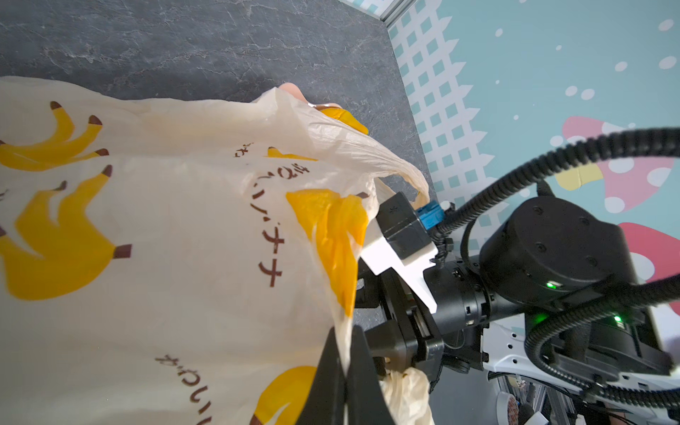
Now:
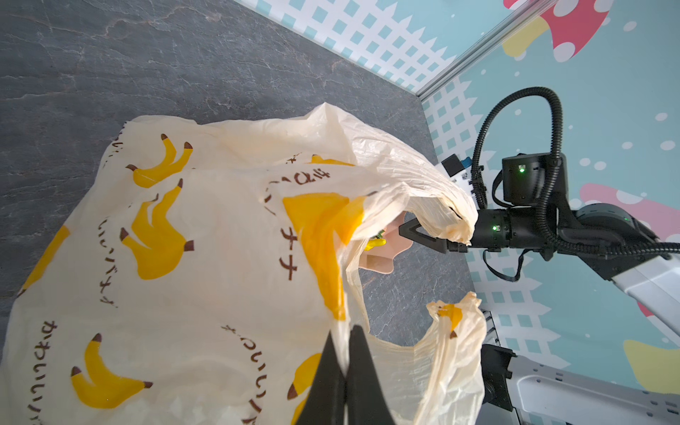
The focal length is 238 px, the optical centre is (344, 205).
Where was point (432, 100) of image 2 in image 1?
[400, 24]
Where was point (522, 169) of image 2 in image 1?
moved
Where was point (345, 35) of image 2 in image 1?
out of view
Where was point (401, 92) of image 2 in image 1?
[360, 16]
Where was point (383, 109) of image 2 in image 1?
[337, 42]
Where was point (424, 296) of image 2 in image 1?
hidden
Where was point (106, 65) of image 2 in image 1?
out of view
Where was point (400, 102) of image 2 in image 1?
[359, 31]
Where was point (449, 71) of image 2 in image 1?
out of view
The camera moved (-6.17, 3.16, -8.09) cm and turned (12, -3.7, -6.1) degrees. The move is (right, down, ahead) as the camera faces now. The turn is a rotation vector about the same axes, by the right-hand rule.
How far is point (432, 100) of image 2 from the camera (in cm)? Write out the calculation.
Same point in image 1: (400, 24)
Lens distortion: small, but non-square pixels can throw off triangulation
Depth by eye ≈ 88.5 cm
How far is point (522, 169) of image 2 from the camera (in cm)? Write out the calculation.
Same point in image 1: it moved, so can't triangulate
Depth by eye ≈ 31.0 cm
